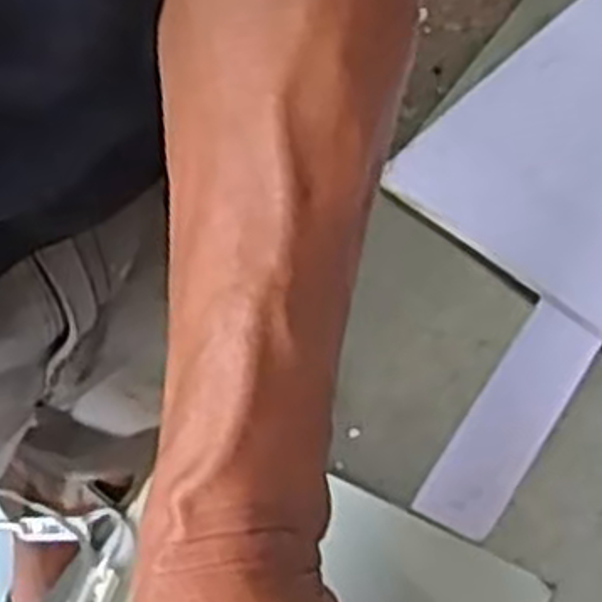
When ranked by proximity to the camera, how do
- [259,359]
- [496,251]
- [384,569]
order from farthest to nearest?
[496,251]
[384,569]
[259,359]

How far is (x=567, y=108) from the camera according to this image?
1.675ft

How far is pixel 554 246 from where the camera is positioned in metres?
0.47

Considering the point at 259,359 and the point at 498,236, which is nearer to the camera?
the point at 259,359

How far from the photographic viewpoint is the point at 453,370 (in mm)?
453

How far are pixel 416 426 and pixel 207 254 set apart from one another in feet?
0.48

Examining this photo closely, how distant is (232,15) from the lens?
0.32 meters

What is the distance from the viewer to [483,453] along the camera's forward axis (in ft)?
1.40

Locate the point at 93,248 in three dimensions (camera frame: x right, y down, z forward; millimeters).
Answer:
(-86, -21, 496)

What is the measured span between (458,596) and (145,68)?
0.641 ft

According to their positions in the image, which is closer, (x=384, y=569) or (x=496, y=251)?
(x=384, y=569)

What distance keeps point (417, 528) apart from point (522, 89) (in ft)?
0.68

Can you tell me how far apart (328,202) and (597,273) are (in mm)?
179

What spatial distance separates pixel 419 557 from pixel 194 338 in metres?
0.13

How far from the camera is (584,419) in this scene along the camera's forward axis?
435 mm

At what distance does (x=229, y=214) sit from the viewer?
31.7cm

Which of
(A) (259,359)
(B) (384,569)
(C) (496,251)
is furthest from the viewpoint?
(C) (496,251)

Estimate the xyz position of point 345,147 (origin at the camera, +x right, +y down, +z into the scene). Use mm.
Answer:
(12, -40, 321)

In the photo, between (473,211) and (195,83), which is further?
(473,211)

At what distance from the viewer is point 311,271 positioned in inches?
12.49

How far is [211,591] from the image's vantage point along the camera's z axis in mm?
301

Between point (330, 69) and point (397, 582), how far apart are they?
17.5 centimetres

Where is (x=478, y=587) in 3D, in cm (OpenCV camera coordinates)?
(5.9, 9.5, 39.6)
